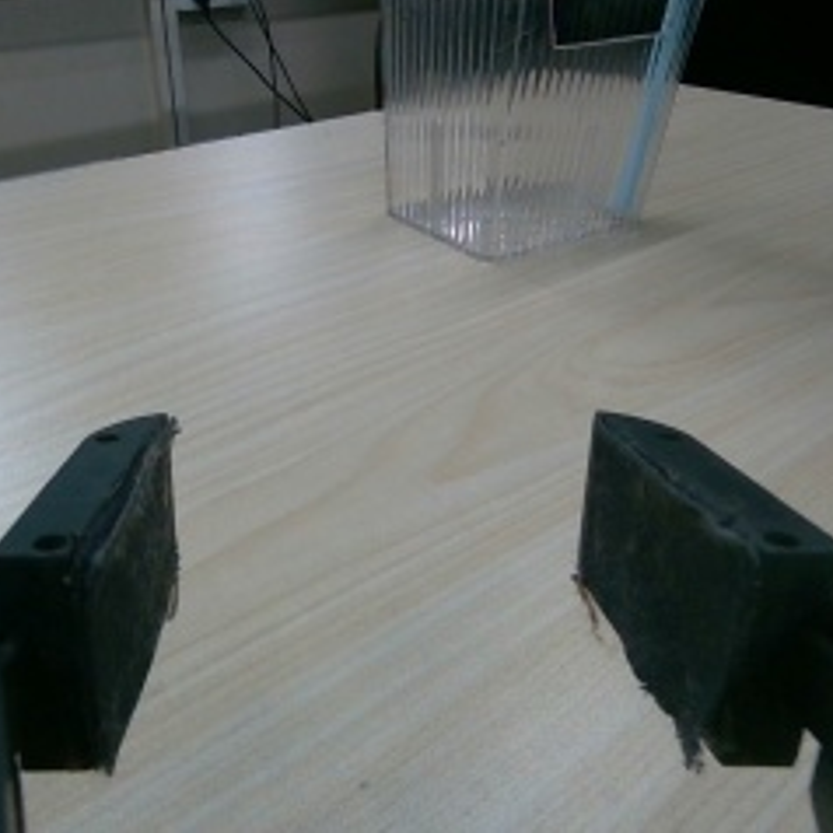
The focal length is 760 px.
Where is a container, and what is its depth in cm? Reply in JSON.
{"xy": [530, 75], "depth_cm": 27.8}
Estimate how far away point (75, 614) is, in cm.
6.9
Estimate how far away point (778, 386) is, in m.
0.241
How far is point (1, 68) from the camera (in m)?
1.341
